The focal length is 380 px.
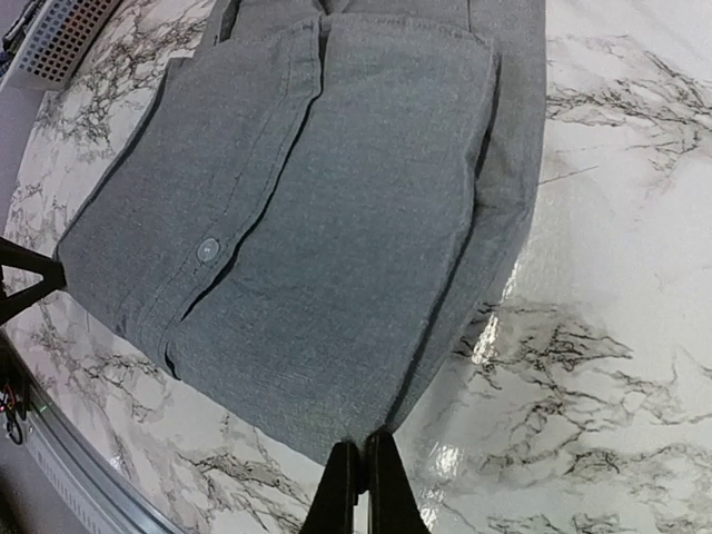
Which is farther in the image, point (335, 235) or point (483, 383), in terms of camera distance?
point (335, 235)

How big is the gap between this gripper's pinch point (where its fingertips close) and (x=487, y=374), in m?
0.091

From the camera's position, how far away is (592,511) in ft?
0.415

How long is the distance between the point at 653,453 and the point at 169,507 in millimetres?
313

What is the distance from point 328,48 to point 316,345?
16.7 centimetres

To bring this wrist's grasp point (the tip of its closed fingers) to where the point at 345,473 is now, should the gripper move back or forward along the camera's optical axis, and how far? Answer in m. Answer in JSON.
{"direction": "back", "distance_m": 0.018}

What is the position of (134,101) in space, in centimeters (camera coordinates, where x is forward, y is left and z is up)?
(31.7, 21.1, 16.1)

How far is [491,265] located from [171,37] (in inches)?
14.27

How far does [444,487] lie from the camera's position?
0.520 feet

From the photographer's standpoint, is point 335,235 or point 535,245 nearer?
point 535,245

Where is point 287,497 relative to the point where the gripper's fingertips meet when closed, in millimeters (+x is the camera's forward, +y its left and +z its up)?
(98, 35, -83)

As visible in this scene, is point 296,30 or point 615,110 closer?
point 615,110

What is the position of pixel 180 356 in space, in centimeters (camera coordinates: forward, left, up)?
(18.6, 8.8, -4.9)

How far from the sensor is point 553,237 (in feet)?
0.509

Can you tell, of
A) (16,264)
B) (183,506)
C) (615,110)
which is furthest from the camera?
(183,506)

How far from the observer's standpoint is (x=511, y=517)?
14.3cm

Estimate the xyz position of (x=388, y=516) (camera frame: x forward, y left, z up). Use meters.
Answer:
(0.061, -0.008, -0.047)

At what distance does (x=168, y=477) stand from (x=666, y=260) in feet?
1.102

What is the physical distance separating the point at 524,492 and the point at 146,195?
0.300 metres

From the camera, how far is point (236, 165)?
0.217m

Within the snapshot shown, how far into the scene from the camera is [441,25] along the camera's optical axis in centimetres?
17.6

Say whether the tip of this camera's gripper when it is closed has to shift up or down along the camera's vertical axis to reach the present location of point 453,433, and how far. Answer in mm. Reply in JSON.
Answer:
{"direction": "down", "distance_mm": 26}

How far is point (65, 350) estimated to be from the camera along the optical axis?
1.046 ft

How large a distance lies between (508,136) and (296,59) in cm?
13.5

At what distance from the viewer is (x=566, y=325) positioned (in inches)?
5.82

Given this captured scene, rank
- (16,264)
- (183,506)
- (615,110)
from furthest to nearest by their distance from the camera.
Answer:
(183,506) → (16,264) → (615,110)

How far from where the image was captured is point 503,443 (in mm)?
151
